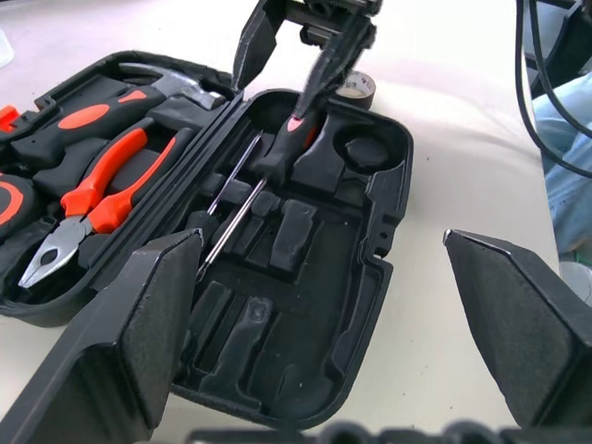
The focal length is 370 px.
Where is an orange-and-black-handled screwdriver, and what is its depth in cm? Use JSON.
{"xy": [42, 150], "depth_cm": 25.0}
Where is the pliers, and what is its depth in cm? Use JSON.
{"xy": [91, 213], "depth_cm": 22.5}
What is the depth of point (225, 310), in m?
0.205
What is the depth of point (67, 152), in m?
0.256
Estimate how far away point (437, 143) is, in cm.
33.0
